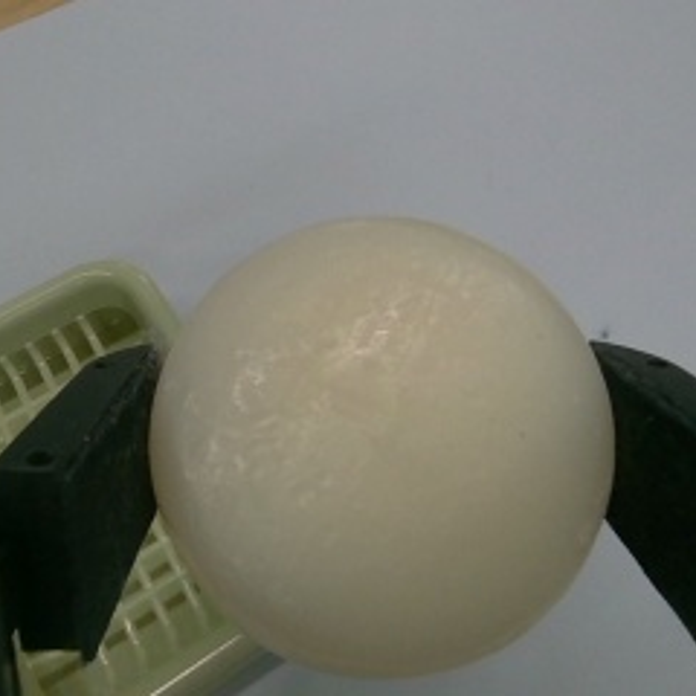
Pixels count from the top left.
Question: What gripper opening do I need for the cream-coloured ball @ x=381, y=439, in centimetres? Just the number.
Answer: 6.0

Question: Say the depth of the cream-coloured ball @ x=381, y=439. Report lengths in centimetres. Just the number.
Answer: 7.5

